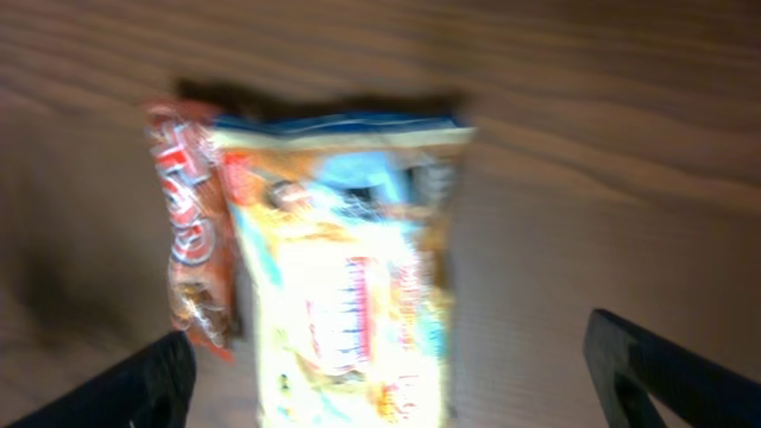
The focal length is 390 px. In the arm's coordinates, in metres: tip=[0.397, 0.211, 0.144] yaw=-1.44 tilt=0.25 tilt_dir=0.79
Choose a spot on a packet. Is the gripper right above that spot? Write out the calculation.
Packet: pixel (202, 289)
Where the gripper would land: (411, 231)
Offset right in the picture ≈ -0.137 m
Offset up in the picture ≈ -0.053 m
Picture right, in the arm's axes = (cos(yaw), sin(yaw)) = (cos(-1.44), sin(-1.44)) = (0.130, -0.991)
Picture up, in the arm's axes = (-sin(yaw), cos(yaw)) = (0.991, 0.130)
Move = offset right × picture right + offset up × picture up = -0.137 × (0.130, -0.991) + (-0.053) × (0.991, 0.130) = (-0.070, 0.129) m
New position = tip + move = (0.397, 0.211) + (-0.070, 0.129) = (0.327, 0.340) m
Distance to move = √((-0.070)² + 0.129²) = 0.147 m
Lined up (within 0.02 m)? 0.147 ≥ 0.02, so no
